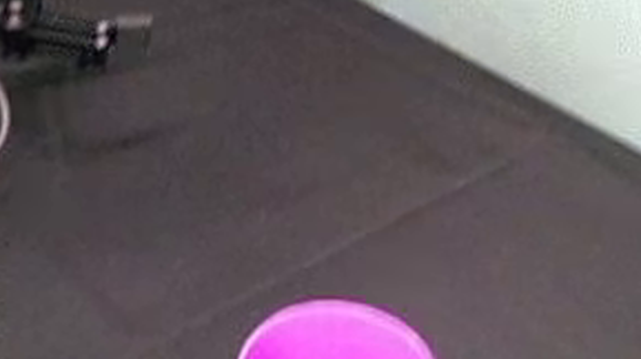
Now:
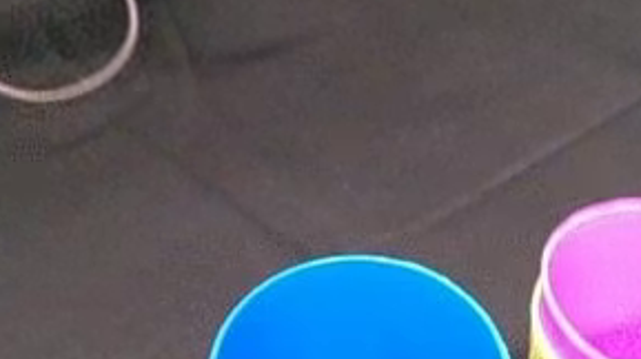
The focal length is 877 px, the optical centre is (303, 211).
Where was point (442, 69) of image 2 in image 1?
[280, 163]
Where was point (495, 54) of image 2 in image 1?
[328, 150]
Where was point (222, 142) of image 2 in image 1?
[79, 224]
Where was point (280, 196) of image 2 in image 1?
[119, 273]
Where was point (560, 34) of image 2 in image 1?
[388, 133]
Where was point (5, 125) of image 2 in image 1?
out of view
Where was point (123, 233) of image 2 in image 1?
out of view
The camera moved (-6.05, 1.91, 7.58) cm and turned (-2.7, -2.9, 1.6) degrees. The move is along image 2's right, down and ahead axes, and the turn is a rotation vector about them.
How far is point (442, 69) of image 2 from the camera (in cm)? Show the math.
In image 1: (280, 163)
Lens distortion: small
Corrected for the turn = (280, 163) rotated by (2.7, 2.9, -1.6) degrees = (322, 121)
Parallax in x = 322 - 442 = -120 px
Pixels from centre = 322 - 303 = 19 px
Depth = (focal length · move right - pixels from centre · move ahead) / parallax = (877 · (-6.05) - 19 · 7.58) / (-120) = (-5305.85 - 144.02) / (-120) = -5449.87 / (-120) = 45.4 cm
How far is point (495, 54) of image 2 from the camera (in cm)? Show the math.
In image 1: (328, 150)
Lens distortion: small
Corrected for the turn = (328, 150) rotated by (2.7, 2.9, -1.6) degrees = (370, 107)
Parallax in x = 370 - 495 = -125 px
Pixels from centre = 370 - 303 = 67 px
Depth = (focal length · move right - pixels from centre · move ahead) / parallax = (877 · (-6.05) - 67 · 7.58) / (-125) = (-5305.85 - 507.86) / (-125) = -5813.71 / (-125) = 46.5 cm
